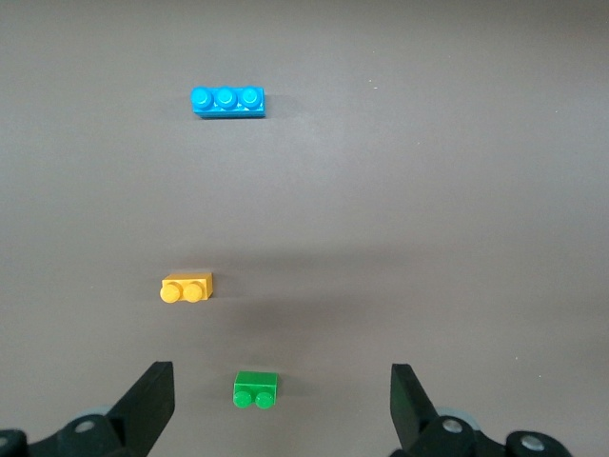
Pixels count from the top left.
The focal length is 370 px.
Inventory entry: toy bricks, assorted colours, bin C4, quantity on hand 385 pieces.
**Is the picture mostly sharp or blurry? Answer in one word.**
Sharp

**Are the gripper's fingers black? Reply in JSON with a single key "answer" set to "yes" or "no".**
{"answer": "yes"}

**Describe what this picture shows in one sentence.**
Three toy bricks, one blue, one yellow and one green, lie spread out on a plain grey surface, with two black gripper fingers at the bottom edge.

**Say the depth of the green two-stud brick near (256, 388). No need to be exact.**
Somewhere near 549 mm.

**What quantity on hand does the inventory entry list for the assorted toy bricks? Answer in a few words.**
385 pieces

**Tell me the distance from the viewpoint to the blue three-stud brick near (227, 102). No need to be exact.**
Around 480 mm.

